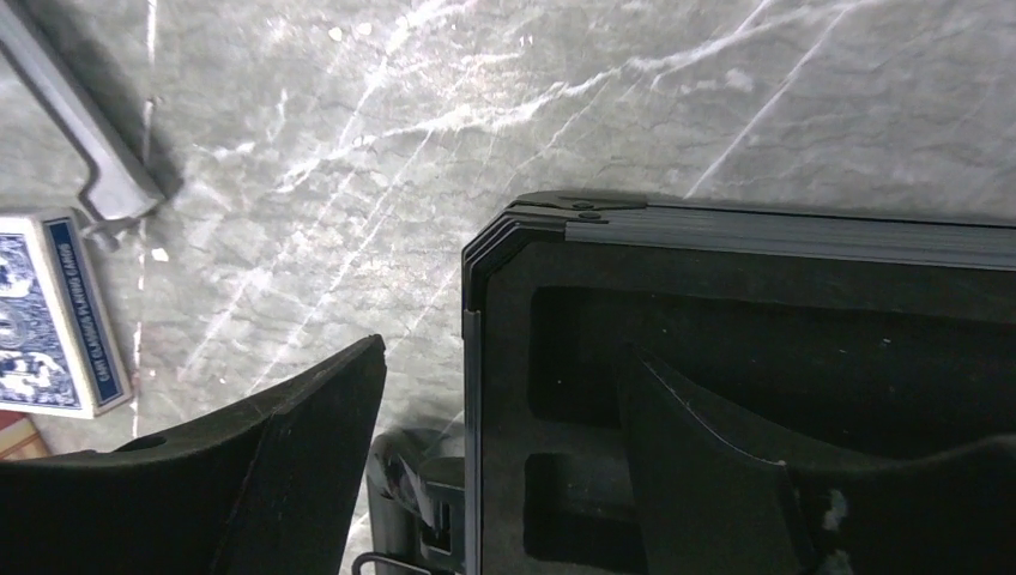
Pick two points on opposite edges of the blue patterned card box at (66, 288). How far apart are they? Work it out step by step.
Physical span: about 9.3 cm
Opposite edges: (66, 207), (66, 416)
Apparent span = 416 - 207 = 209 px
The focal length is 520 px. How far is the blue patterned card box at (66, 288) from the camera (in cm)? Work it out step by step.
Depth = focal length * physical span / apparent span = 520 * 9.3 / 209 = 23.1 cm
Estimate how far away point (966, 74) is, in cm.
14.8
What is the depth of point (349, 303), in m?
0.208
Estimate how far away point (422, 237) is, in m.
0.193
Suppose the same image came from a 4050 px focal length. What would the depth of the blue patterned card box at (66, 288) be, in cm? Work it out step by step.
Depth = focal length * physical span / apparent span = 4050 * 9.3 / 209 = 180.2 cm
